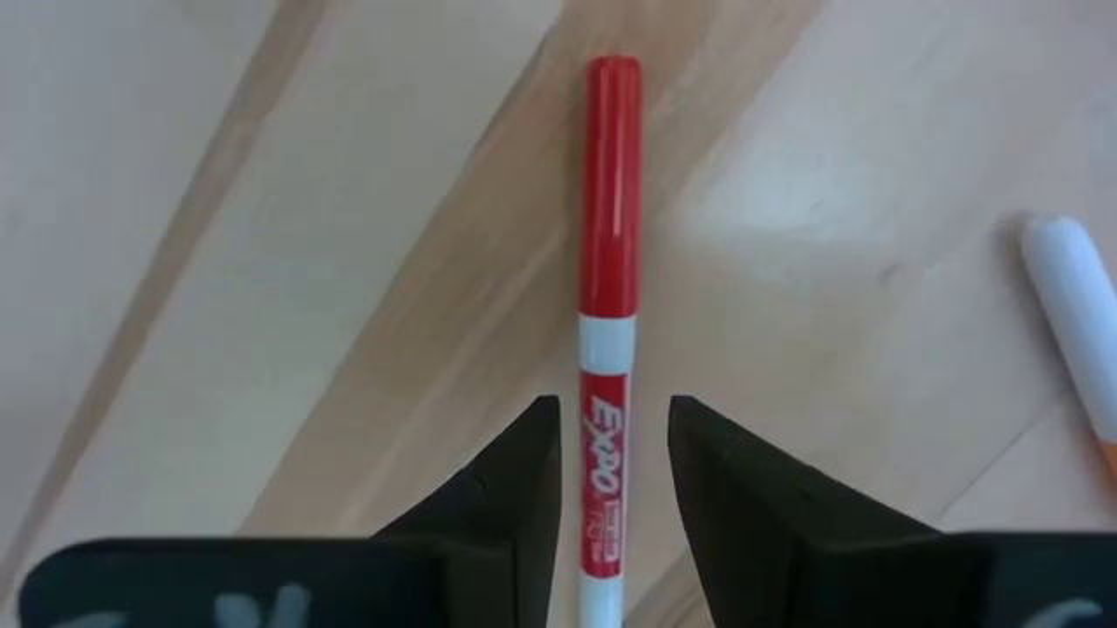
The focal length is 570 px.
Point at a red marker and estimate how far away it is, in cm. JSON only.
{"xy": [611, 217], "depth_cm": 10.3}
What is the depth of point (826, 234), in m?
0.112
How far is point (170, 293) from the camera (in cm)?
11.6
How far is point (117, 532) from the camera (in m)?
0.130
